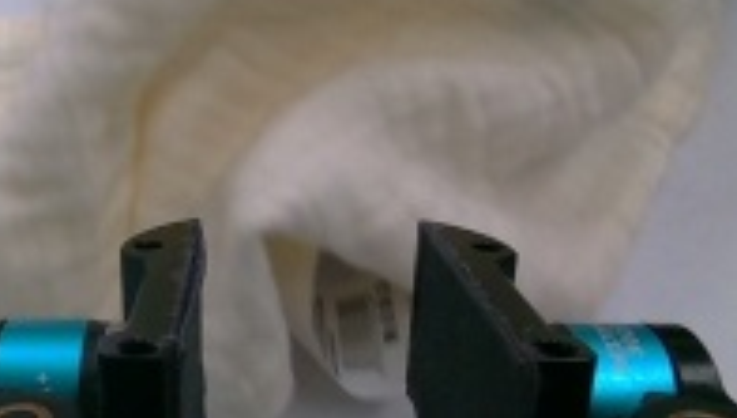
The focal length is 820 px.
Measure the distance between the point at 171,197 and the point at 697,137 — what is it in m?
0.137

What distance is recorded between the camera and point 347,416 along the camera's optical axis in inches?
6.28

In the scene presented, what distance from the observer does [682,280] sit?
191 millimetres

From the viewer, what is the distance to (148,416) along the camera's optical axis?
2.76 inches

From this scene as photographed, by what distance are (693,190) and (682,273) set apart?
0.024 meters

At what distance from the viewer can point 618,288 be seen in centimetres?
18.7

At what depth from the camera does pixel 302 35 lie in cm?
14.3

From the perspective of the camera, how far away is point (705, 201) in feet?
0.671

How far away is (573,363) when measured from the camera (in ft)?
0.251

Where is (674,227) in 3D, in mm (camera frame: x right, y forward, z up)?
(68, 199, -5)

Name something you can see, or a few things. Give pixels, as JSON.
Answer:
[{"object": "small label", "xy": [355, 329]}]

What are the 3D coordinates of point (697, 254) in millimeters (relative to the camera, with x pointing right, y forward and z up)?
(72, 196, -10)

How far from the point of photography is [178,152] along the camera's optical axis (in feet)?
0.462
